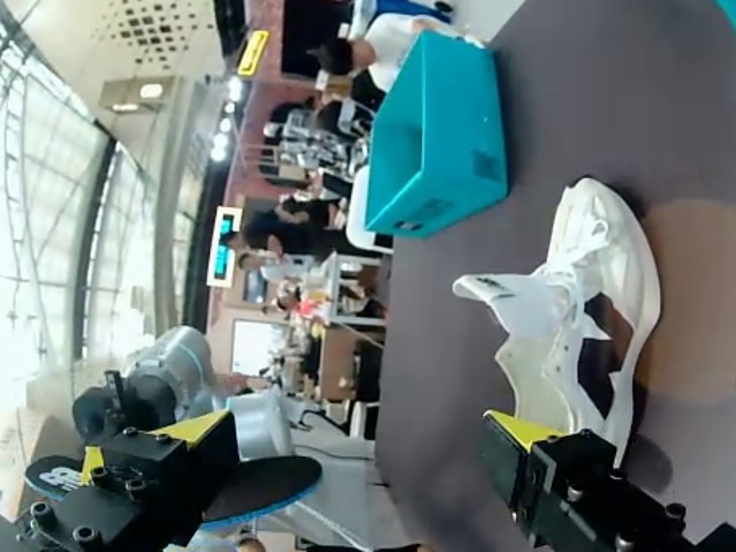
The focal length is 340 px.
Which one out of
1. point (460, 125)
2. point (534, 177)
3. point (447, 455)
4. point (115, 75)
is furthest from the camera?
point (115, 75)

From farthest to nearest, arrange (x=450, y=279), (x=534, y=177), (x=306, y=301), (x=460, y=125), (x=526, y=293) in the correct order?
(x=306, y=301)
(x=450, y=279)
(x=460, y=125)
(x=534, y=177)
(x=526, y=293)

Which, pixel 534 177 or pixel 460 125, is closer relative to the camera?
pixel 534 177

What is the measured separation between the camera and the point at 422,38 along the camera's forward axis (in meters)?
0.47

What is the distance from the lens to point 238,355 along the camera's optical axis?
19.784 feet

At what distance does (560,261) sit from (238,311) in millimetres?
6483

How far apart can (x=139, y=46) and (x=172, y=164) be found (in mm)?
2662

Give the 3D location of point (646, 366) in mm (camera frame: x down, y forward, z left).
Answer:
(75, 217, -245)

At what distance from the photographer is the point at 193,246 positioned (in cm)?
620.8

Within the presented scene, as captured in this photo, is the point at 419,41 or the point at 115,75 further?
the point at 115,75

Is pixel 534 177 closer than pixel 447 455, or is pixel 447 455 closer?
pixel 534 177

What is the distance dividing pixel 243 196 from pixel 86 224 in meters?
3.21

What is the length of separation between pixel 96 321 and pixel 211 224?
3007mm

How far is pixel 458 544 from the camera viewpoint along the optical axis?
0.43 m

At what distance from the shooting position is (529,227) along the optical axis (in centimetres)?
41.6

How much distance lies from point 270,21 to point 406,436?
7.18m

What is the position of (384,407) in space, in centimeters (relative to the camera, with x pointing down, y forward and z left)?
(38.5, 95.2, -4.9)

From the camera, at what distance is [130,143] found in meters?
5.08

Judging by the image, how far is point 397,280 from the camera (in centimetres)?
96.4

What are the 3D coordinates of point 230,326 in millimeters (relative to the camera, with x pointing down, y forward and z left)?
(941, 6093, 2624)

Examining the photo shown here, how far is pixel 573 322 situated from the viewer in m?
0.22

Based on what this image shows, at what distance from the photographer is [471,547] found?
15.35 inches

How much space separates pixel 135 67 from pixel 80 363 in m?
5.63
